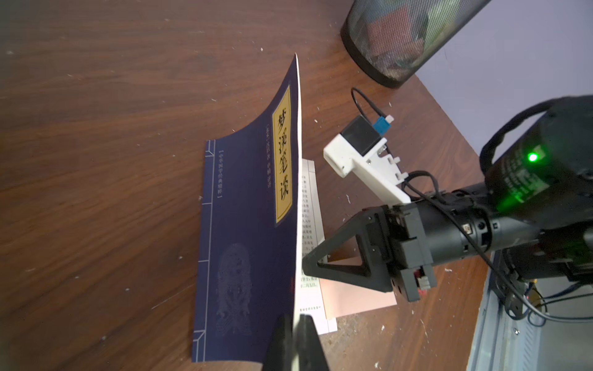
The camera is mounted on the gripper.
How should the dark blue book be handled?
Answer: Hold it gently so the cover and pages don't crease or tear.
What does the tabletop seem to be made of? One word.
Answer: Wood
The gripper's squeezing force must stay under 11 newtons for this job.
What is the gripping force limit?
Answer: 11 newtons
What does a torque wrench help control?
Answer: How tightly a bolt is turned
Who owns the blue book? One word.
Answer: Unknown
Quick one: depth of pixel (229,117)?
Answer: It's roughly 23.6 cm from the lens.
